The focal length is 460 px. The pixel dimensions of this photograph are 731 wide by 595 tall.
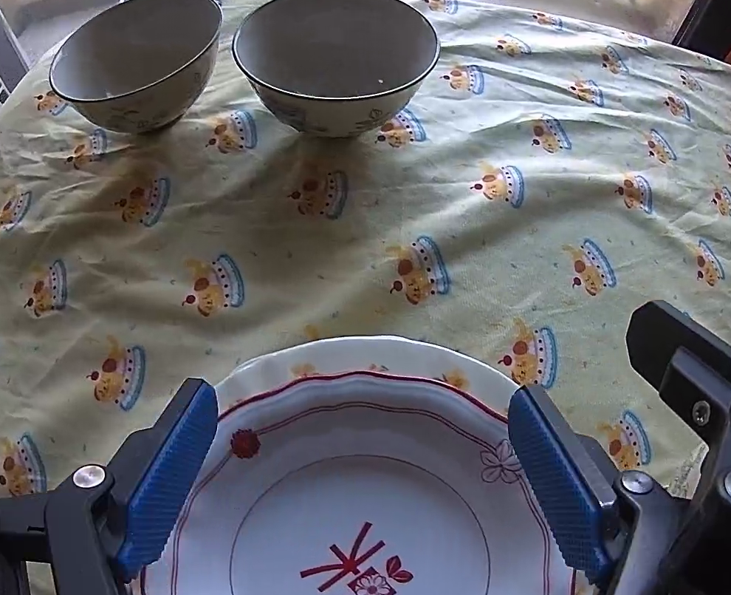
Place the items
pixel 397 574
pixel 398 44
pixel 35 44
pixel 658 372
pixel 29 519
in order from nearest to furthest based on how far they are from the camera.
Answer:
1. pixel 29 519
2. pixel 658 372
3. pixel 397 574
4. pixel 398 44
5. pixel 35 44

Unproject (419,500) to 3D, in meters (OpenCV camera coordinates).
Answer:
(0.024, 0.091, 0.189)

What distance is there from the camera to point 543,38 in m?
0.365

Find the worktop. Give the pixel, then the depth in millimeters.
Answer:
(502, 222), 272 millimeters

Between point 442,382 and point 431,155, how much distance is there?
0.544 ft

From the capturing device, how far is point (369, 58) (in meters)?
0.281

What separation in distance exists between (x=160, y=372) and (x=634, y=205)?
336mm

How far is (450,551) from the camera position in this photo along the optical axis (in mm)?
180

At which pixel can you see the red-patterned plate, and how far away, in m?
(354,547), 0.180 m

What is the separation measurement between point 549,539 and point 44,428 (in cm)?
26.5

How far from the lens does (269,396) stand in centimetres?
17.8

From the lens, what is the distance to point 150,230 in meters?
0.260

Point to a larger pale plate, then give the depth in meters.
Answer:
(376, 356), 0.197 meters

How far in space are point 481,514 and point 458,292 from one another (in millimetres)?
123

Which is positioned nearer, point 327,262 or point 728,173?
point 327,262

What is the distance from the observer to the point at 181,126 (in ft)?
0.956

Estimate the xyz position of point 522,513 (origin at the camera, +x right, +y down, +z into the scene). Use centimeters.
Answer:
(6.7, 9.3, 17.2)

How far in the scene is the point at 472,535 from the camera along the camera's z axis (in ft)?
0.598

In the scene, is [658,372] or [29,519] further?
[658,372]

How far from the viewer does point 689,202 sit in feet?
0.982
